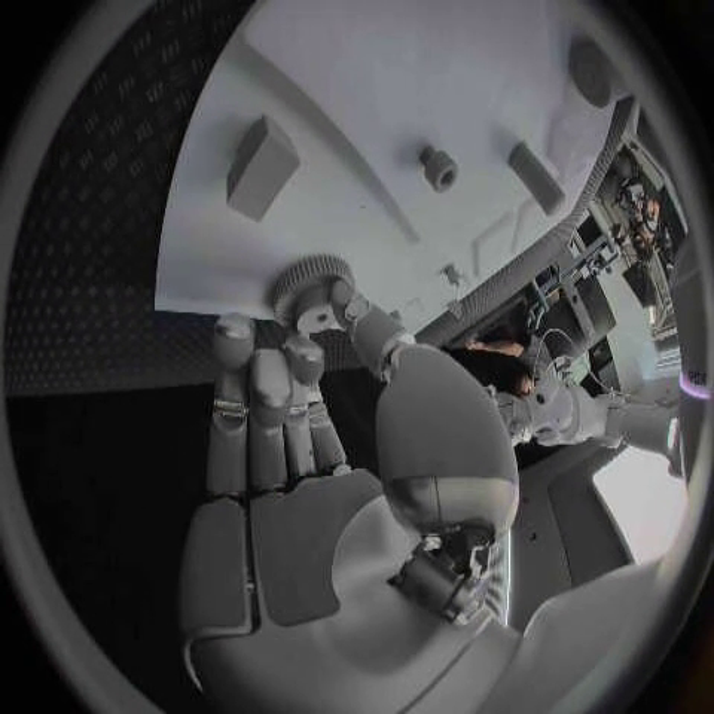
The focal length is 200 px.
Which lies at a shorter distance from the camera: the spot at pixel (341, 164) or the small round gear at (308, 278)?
The spot at pixel (341, 164).
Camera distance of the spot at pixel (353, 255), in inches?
5.1 inches.
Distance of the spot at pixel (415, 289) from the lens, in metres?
0.216 metres.
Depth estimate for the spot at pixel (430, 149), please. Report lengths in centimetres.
7.0 centimetres.
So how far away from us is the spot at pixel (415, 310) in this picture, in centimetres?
27.6 centimetres.
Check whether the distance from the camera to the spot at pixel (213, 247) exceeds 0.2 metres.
No.
